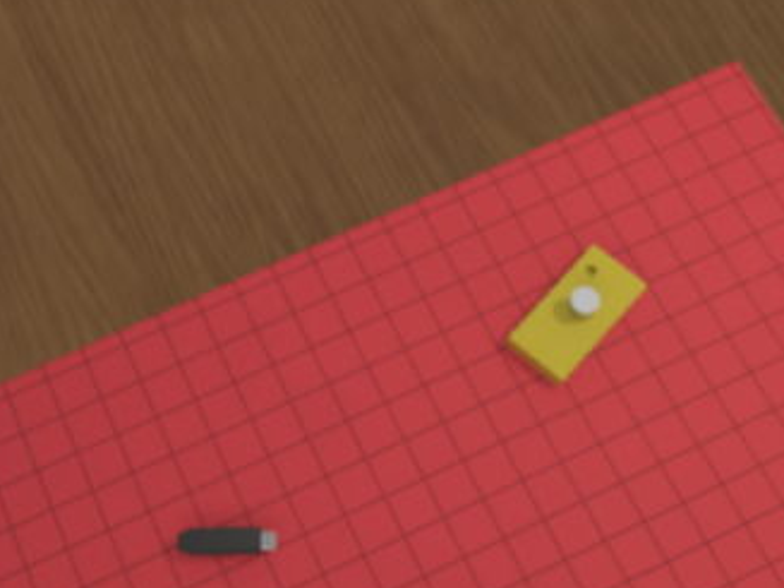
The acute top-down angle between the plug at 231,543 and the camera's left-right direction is 2°.
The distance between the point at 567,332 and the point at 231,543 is 7.5 inches.
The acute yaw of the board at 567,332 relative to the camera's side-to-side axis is 49°.
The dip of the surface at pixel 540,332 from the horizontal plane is 0°.
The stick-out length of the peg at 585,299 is 0.4 inches.
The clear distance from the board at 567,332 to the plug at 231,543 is 5.7 inches.
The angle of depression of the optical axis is 67°.
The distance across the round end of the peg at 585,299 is 0.5 inches.
